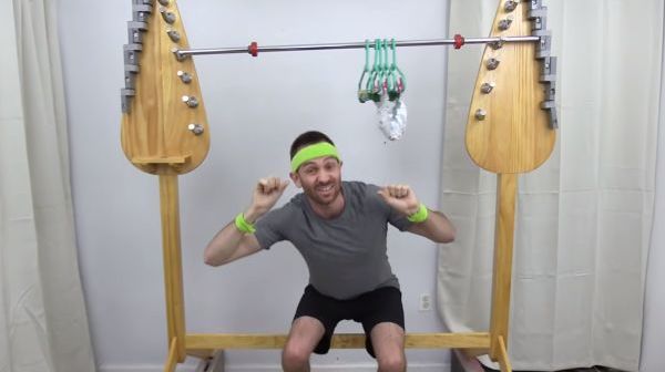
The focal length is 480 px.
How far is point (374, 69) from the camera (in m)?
1.36
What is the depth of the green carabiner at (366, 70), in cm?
136.3
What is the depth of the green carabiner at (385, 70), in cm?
136.1
